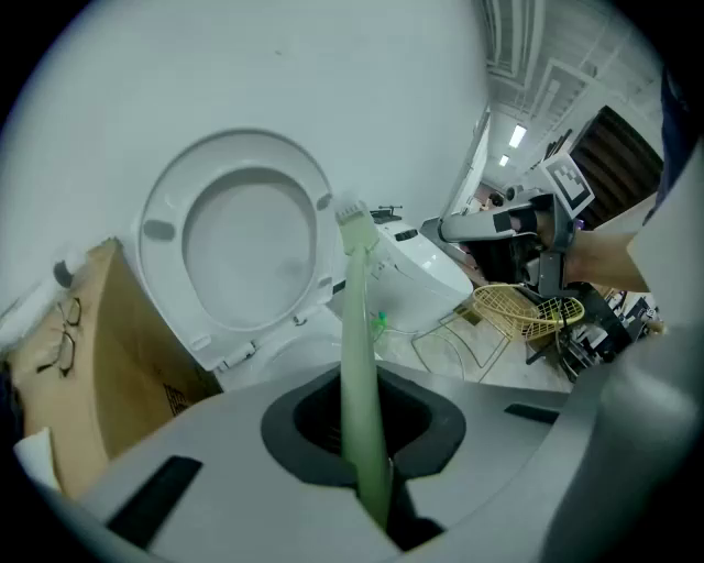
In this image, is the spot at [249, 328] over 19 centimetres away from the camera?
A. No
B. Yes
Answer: B
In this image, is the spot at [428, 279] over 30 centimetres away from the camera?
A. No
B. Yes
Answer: B
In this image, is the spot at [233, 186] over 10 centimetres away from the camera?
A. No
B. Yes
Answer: B
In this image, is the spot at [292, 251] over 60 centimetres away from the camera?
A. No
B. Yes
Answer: A
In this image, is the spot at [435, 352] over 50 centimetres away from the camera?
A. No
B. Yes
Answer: B
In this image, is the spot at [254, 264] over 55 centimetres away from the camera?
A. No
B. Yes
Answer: A
